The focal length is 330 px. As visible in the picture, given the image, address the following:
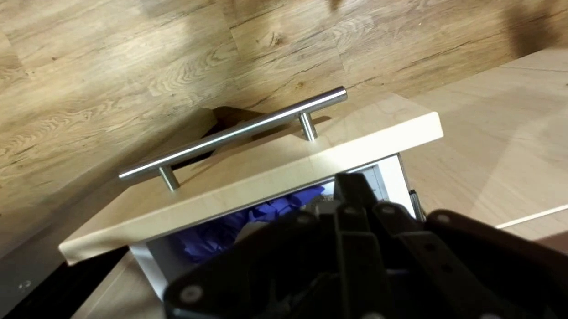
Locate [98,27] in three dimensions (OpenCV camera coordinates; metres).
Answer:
(-0.543, -0.388, 0.985)

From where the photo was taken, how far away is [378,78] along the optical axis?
3.281ft

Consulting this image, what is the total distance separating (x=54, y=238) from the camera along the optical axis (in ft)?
1.05

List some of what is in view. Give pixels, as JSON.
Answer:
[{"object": "metal bar handle", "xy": [235, 132]}]

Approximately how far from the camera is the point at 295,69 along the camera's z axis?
39.36 inches

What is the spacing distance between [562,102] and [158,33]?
3.193ft

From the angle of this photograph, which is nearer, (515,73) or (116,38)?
(515,73)

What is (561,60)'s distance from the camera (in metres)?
0.74

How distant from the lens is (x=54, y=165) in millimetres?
1117

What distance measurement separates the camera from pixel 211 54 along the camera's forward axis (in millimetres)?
995

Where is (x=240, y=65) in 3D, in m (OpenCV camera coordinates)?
(-0.129, -0.282, 1.001)

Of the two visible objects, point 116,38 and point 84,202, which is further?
point 116,38

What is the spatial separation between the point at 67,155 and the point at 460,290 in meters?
1.27

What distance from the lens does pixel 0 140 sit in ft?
3.61

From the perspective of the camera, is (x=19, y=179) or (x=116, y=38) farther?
(x=19, y=179)

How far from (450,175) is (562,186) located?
126mm

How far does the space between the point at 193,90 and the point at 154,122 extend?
0.17 m

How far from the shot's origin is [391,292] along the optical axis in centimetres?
7.7
